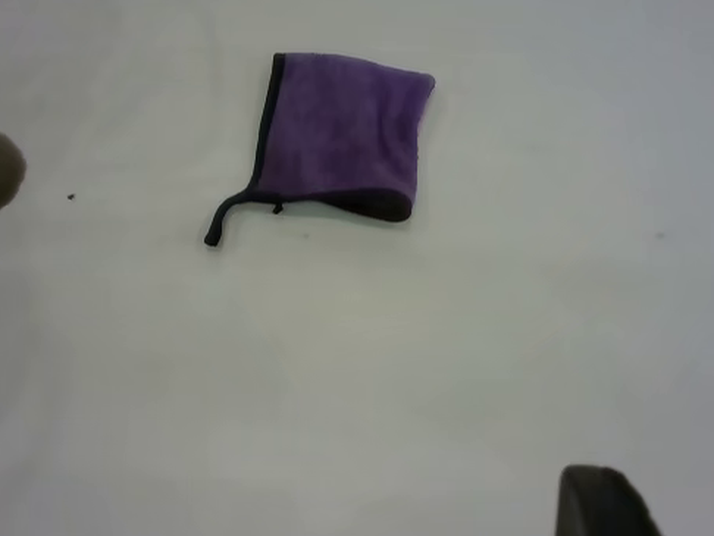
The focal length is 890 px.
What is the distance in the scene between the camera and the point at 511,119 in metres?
0.610

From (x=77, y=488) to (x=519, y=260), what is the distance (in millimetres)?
289

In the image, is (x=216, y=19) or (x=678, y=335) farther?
(x=216, y=19)

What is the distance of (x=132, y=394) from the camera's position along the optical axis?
498mm

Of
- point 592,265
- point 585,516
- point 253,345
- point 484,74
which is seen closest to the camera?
point 585,516

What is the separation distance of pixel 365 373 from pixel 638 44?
323 mm

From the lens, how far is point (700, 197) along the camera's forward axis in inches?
23.02

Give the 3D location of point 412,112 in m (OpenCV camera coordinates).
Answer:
(0.036, -0.103, 0.594)

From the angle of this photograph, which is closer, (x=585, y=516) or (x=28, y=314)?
(x=585, y=516)

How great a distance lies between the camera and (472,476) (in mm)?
486

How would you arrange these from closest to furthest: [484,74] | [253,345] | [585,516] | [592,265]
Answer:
[585,516]
[253,345]
[592,265]
[484,74]

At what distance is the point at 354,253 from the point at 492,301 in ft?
0.291

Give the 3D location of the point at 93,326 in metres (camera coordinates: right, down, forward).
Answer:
(-0.154, 0.034, 0.517)

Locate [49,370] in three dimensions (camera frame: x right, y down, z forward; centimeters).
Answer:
(-17.4, 5.8, 50.2)

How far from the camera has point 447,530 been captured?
47.0 cm

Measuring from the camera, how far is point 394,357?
1.701 ft

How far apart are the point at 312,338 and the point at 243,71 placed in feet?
0.687

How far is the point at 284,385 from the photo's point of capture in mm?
506

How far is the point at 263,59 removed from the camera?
0.625 m

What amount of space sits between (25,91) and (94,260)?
145 millimetres

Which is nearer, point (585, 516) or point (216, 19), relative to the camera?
point (585, 516)

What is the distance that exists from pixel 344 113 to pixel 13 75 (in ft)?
0.746

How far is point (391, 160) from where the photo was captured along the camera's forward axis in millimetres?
571
